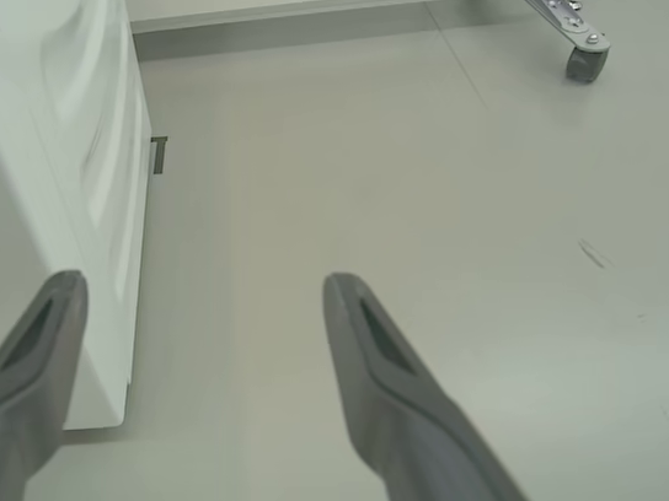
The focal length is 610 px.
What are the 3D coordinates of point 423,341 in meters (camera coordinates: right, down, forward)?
(0.074, 0.081, 0.565)

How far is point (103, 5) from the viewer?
1.590ft

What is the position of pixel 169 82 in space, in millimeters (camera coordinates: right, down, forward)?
(-238, -246, 847)

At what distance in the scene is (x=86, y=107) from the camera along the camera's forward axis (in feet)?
1.336

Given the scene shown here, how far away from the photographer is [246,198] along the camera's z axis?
682mm

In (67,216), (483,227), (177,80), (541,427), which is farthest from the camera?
(177,80)

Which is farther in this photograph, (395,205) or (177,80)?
(177,80)

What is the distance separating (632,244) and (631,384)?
166mm

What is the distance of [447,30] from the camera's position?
95.3 centimetres

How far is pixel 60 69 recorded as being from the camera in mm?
355

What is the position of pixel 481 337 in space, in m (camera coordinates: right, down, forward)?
(0.123, 0.076, 0.576)

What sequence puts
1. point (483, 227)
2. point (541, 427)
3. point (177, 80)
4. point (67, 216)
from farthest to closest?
point (177, 80)
point (483, 227)
point (541, 427)
point (67, 216)

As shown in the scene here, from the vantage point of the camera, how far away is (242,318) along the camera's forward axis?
0.566 meters

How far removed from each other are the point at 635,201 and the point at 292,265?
36.3 cm

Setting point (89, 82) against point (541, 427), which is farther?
point (541, 427)

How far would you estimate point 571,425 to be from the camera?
523mm

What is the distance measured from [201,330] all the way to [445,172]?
0.341 m

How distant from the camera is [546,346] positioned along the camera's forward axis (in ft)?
1.878

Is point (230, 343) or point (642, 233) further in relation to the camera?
point (642, 233)

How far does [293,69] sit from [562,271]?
1.500 feet

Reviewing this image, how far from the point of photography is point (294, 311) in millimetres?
577

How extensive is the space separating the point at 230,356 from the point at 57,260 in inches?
9.56
